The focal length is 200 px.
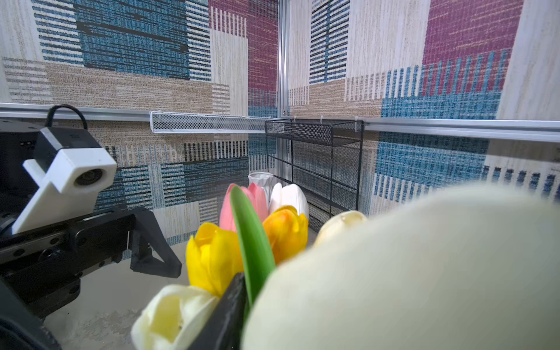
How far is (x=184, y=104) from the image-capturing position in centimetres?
65.3

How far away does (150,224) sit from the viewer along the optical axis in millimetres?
222

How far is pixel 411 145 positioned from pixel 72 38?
2.849 ft

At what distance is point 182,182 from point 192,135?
0.530 ft

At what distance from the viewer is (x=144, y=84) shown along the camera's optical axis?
582mm

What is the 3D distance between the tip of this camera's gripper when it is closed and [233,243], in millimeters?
27

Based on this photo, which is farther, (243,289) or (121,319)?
(121,319)

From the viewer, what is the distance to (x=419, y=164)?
18.64 inches

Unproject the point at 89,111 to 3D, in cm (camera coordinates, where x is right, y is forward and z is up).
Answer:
(-48.2, 50.7, 14.7)

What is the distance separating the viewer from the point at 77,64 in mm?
497

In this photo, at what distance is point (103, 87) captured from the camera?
53.4 cm

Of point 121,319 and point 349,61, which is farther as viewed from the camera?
point 349,61

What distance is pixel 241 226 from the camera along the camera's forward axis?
95 mm

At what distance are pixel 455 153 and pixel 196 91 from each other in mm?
728

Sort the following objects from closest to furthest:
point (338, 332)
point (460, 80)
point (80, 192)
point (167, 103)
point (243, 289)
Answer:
point (338, 332), point (243, 289), point (80, 192), point (460, 80), point (167, 103)

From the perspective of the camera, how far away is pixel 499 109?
1.161 feet

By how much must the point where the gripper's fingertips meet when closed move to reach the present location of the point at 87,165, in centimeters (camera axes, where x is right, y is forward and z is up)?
(-14.3, 5.5, 5.6)

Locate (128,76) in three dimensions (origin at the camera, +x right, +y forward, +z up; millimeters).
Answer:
(-421, 558, 255)

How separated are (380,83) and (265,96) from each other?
44.4 cm

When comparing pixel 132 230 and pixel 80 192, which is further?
pixel 132 230

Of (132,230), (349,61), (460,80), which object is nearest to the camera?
(132,230)

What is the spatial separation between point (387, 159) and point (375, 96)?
0.535ft

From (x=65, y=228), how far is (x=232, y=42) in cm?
70.6

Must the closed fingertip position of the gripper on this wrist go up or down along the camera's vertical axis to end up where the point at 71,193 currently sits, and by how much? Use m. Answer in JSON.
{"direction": "up", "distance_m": 0.035}

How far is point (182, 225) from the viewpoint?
2.384 ft

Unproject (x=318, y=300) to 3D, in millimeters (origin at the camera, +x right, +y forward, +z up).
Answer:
(15, 69, -42)

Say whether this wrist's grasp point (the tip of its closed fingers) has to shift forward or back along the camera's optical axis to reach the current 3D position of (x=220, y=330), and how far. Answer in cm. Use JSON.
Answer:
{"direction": "back", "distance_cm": 3.3}
